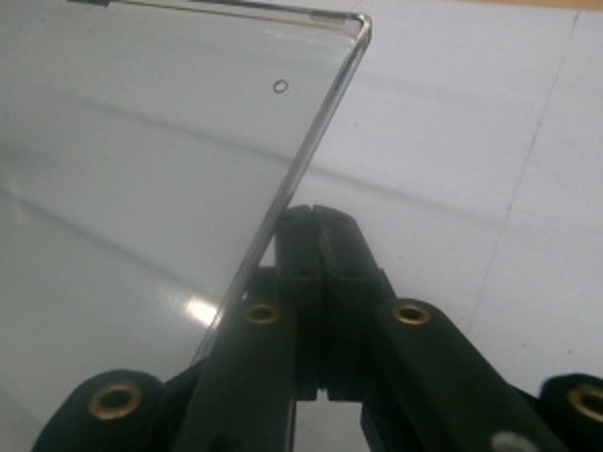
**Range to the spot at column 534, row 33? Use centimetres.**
Roughly 24 cm.

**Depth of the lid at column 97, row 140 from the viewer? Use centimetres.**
Roughly 22 cm.

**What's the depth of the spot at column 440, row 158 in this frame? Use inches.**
Roughly 7 in.

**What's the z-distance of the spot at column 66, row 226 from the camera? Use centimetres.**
Roughly 18 cm.

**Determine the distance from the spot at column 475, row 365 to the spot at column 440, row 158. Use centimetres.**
Roughly 14 cm.

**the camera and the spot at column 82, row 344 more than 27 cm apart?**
Nope.

